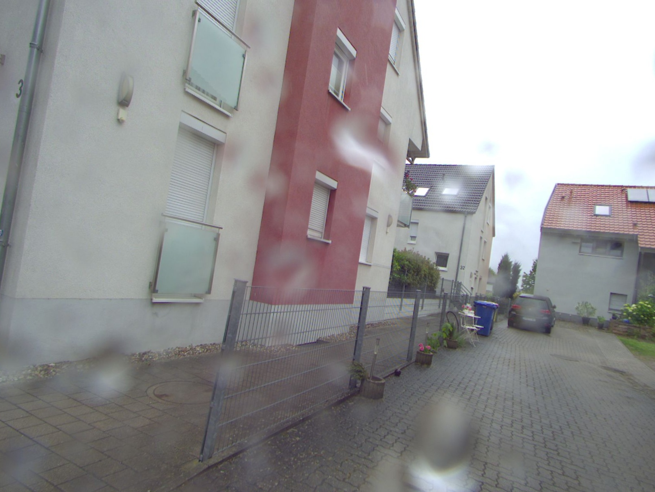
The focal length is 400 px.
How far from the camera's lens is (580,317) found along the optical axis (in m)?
25.1

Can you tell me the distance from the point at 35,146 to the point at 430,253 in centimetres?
2332

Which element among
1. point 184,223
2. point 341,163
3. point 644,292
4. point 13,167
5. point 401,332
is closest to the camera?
point 13,167

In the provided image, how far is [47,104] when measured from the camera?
4.37 meters

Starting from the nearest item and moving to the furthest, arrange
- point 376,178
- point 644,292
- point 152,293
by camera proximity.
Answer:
point 152,293 < point 376,178 < point 644,292

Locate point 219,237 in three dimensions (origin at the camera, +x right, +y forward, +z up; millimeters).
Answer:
(-1699, 6465, 129)

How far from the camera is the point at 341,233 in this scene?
9030mm

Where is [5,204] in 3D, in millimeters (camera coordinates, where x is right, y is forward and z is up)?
(-3287, 4316, 404)

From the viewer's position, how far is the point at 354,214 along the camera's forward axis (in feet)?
31.1

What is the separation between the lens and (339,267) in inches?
359

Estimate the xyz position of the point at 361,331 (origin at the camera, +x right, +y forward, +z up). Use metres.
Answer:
(0.91, 10.60, -2.17)

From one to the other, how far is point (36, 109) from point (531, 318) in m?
17.3

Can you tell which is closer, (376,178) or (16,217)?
(16,217)

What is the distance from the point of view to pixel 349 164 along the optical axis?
29.7 ft

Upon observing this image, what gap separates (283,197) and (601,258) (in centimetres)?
2536

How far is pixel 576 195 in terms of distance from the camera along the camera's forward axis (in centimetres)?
2894

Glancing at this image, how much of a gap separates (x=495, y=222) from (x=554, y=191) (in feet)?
15.8

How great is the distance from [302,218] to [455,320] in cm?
450

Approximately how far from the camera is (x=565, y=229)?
83.2ft

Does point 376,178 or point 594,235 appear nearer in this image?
point 376,178

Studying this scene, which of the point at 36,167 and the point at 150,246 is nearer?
the point at 36,167

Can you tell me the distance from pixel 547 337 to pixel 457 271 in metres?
8.87

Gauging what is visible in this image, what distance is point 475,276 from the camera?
27.8 meters
